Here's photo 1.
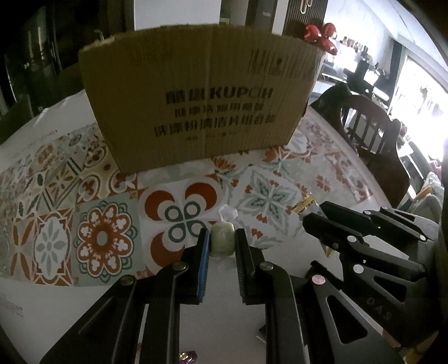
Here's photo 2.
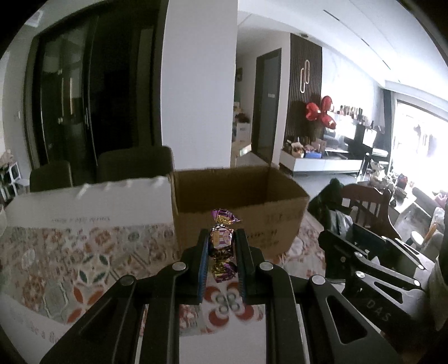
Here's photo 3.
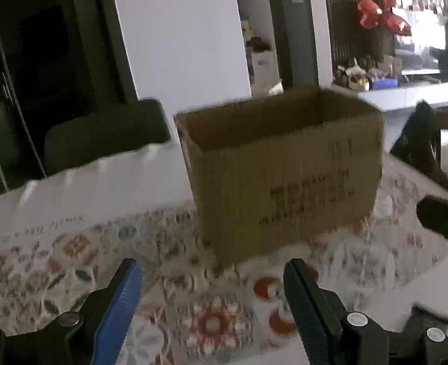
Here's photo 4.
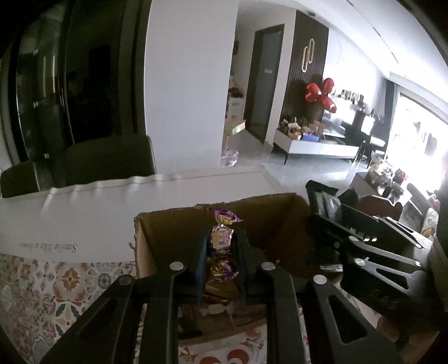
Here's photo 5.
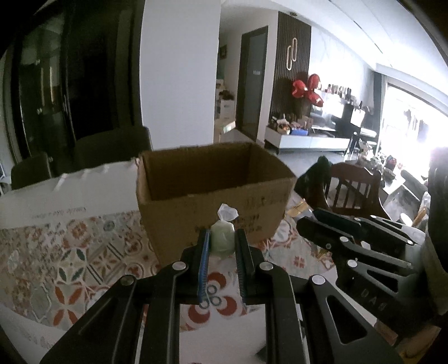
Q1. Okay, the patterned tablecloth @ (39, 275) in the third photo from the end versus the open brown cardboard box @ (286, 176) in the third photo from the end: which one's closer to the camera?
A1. The open brown cardboard box

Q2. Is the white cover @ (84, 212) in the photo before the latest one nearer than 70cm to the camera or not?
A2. Yes

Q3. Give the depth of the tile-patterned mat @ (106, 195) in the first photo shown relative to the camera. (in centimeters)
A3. Approx. 16.5cm

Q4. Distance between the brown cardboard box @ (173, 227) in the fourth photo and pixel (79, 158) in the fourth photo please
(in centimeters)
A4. Approx. 52.1cm

